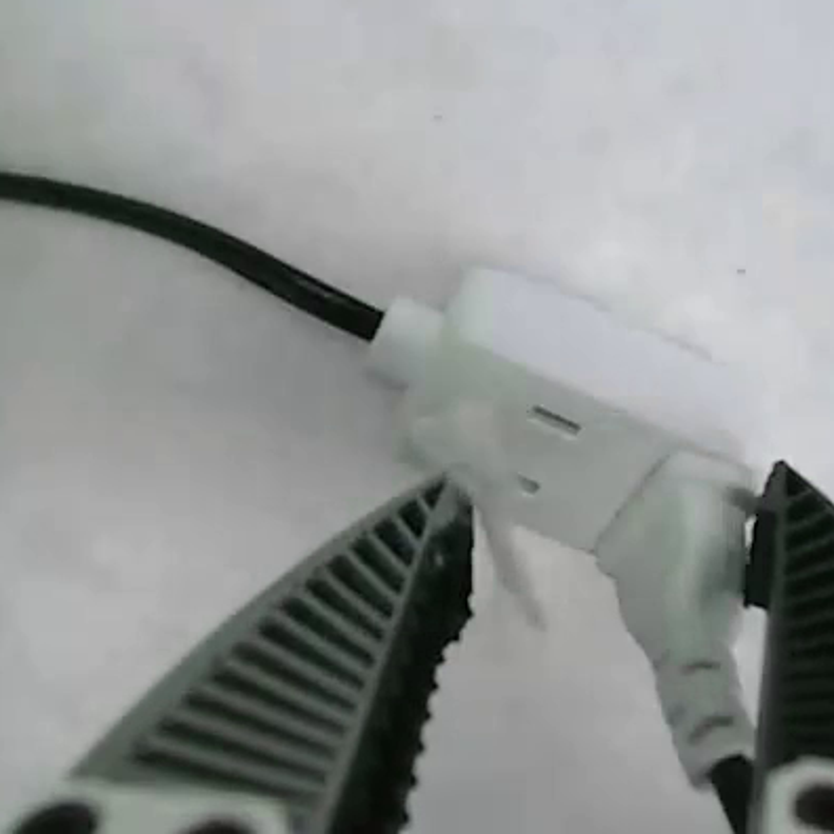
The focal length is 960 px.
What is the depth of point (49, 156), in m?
0.12
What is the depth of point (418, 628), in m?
0.11
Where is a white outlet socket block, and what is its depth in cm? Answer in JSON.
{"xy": [594, 396], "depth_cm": 13.6}
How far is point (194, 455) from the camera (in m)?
0.15
